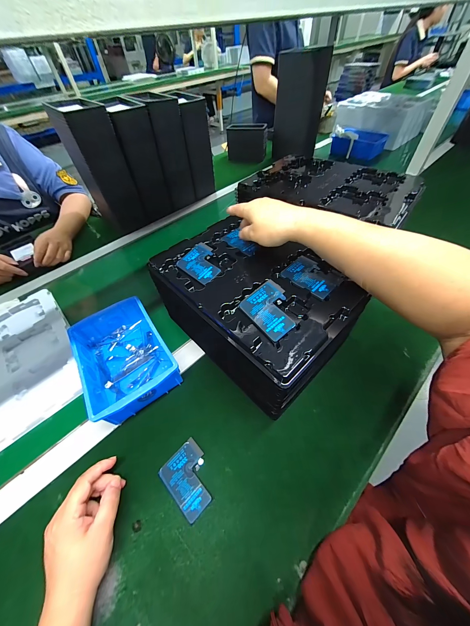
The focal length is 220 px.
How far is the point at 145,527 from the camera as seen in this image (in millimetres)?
280

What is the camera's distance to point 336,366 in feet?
1.25

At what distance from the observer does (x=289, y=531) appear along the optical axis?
26.8 cm

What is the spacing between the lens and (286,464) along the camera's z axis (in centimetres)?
31.0

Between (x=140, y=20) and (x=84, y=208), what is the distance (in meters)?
0.75

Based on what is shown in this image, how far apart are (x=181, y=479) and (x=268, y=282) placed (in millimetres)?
293

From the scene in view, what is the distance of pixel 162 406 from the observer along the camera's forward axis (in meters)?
0.37

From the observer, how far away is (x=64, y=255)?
62.7 centimetres

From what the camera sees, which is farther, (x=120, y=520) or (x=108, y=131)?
(x=108, y=131)

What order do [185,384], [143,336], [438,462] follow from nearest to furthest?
[438,462] → [185,384] → [143,336]

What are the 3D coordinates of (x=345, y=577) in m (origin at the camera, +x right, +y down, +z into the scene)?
(0.100, 0.238, 0.202)

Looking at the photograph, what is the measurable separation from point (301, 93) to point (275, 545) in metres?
1.24

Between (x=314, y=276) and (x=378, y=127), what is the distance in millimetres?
1255

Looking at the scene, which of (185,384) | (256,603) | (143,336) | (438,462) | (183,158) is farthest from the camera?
(183,158)

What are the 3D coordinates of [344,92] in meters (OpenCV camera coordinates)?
(0.667, -1.340, 1.361)

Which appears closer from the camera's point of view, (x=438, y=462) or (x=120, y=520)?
(x=438, y=462)

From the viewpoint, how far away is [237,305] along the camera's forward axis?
306 mm

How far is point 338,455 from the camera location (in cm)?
31.3

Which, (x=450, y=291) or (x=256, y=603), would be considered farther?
(x=256, y=603)

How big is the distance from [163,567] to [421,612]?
9.81 inches

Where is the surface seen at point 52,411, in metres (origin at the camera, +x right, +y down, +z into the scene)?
(-0.308, 0.167, 0.378)

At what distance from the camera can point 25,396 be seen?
1.297ft

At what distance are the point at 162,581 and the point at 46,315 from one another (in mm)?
513
